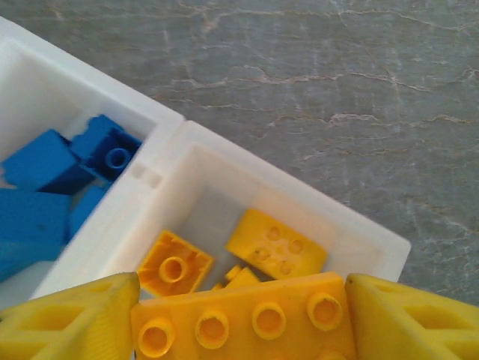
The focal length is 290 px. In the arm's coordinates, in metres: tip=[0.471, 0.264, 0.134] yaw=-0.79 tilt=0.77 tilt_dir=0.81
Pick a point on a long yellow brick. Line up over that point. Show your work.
Long yellow brick: at (241, 319)
Going straight down, the gripper lands at: (243, 287)
Offset right in the picture ≈ -0.001 m
Offset up in the picture ≈ -0.008 m
Picture right, in the arm's axes = (cos(yaw), sin(yaw)) = (cos(-0.79), sin(-0.79)) = (0.704, -0.710)
Picture up, in the arm's axes = (-sin(yaw), cos(yaw)) = (0.710, 0.704)
Move = offset right × picture right + offset up × picture up = -0.001 × (0.704, -0.710) + (-0.008) × (0.710, 0.704) = (-0.006, -0.005) m
Goal = tip + move = (0.471, 0.264) + (-0.006, -0.005) = (0.465, 0.259) m
Length of the move = √((-0.006)² + (-0.005)²) = 0.008 m
Lined up before the move (within 0.02 m)? 0.008 < 0.02, so yes
